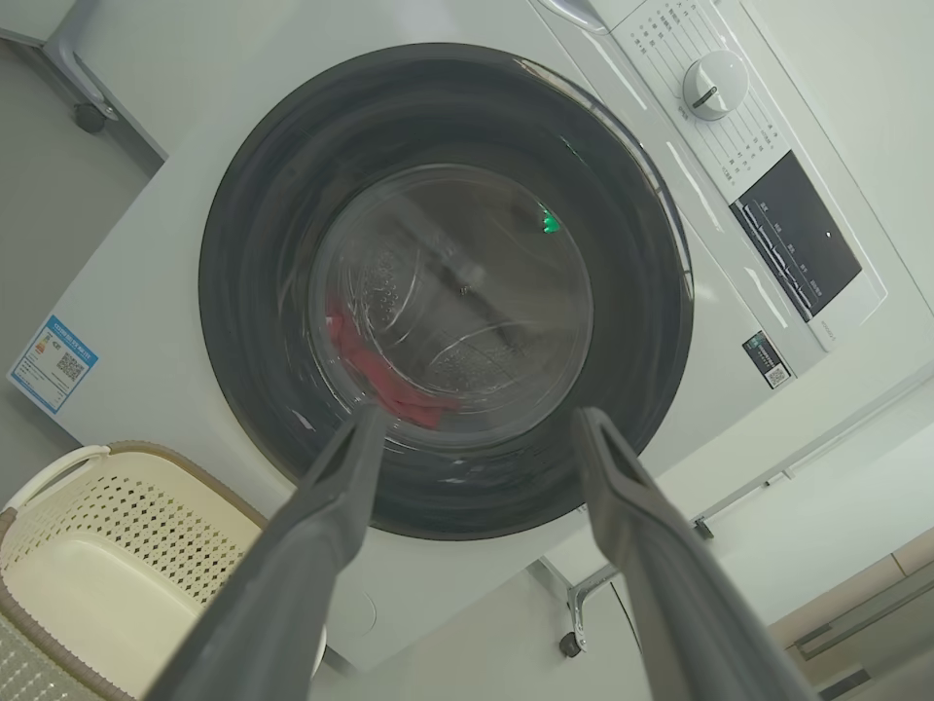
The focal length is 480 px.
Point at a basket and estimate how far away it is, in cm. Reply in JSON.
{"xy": [117, 541], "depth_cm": 46.7}
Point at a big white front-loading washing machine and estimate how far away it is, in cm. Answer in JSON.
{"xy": [488, 225], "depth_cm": 45.7}
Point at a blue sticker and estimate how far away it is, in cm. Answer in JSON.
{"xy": [55, 363], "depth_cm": 46.6}
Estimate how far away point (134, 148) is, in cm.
92.3
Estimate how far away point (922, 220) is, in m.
0.860
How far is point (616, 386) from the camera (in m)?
0.445
